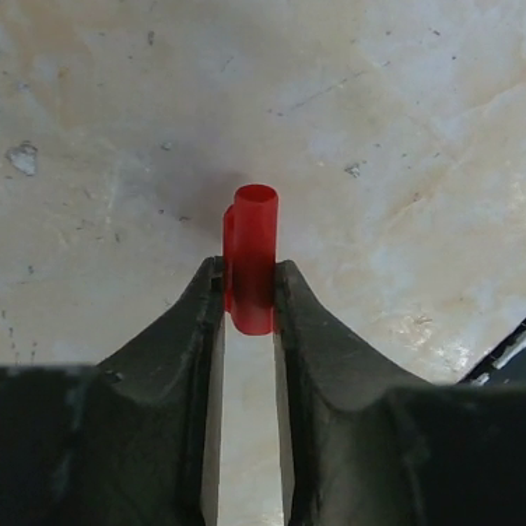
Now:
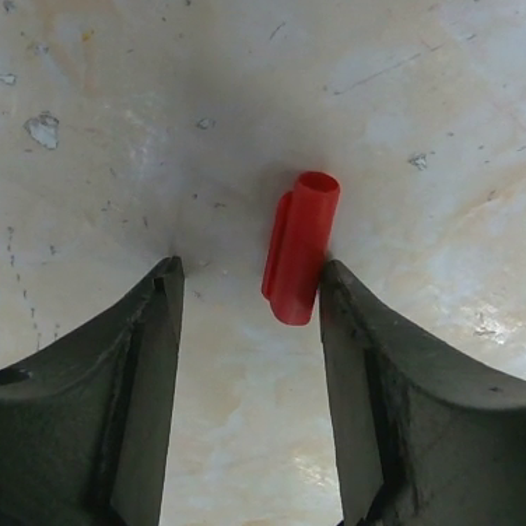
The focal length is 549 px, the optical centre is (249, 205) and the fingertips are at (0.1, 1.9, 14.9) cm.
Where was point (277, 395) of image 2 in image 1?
[244, 396]
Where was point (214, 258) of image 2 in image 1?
[181, 267]
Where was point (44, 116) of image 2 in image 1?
[23, 146]
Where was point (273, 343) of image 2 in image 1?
[237, 343]
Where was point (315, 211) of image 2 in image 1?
[257, 220]
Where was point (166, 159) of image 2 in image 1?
[135, 179]
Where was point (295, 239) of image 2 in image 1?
[243, 246]
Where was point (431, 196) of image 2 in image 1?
[366, 200]
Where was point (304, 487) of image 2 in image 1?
[273, 489]
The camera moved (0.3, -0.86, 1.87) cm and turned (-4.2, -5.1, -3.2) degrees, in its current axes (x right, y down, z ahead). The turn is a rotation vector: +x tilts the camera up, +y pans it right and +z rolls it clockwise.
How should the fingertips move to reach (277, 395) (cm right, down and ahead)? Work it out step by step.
In image 1: (244, 396)
Lens distortion: small
Corrected for the turn = (244, 396) rotated by (4.2, 5.1, 3.2) degrees = (283, 353)
Disparity in y = 353 − 395 = -42 px
Pixels from centre = 353 − 205 = 148 px
Depth = (focal length × move down − pixels from centre × move ahead) ÷ disparity = (549 × (-0.86) − 148 × 1.87) ÷ (-42) = (-472.14 − 276.76) ÷ (-42) = -748.9 ÷ (-42) = 17.8 cm
Right of the camera = (x − centre x) × depth ÷ focal length = (277 − 249) × 17.8 ÷ 549 = 0.9 cm
Down from the camera = (y − centre y) × depth ÷ focal length = (395 − 205) × 17.8 ÷ 549 = 6.2 cm
Offset = (right, down, depth) − fingertips = (0.9, 6.2, 17.8) − (0.1, 1.9, 14.9) = (0.8, 4.3, 2.9) cm
Would the fingertips close on that exact spot? no
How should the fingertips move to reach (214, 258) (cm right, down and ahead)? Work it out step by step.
In image 1: (181, 267)
Lens distortion: small
Corrected for the turn = (181, 267) rotated by (4.2, 5.1, 3.2) degrees = (228, 224)
Disparity in y = 224 − 258 = -34 px
Pixels from centre = 224 − 205 = 19 px
Depth = (focal length × move down − pixels from centre × move ahead) ÷ disparity = (549 × (-0.86) − 19 × 1.87) ÷ (-34) = (-472.14 − 35.53) ÷ (-34) = -507.67 ÷ (-34) = 14.9 cm
Right of the camera = (x − centre x) × depth ÷ focal length = (214 − 249) × 14.9 ÷ 549 = -0.9 cm
Down from the camera = (y − centre y) × depth ÷ focal length = (258 − 205) × 14.9 ÷ 549 = 1.4 cm
Offset = (right, down, depth) − fingertips = (-0.9, 1.4, 14.9) − (0.1, 1.9, 14.9) = (-1.0, -0.5, 0.0) cm
Would the fingertips close on that exact spot? yes
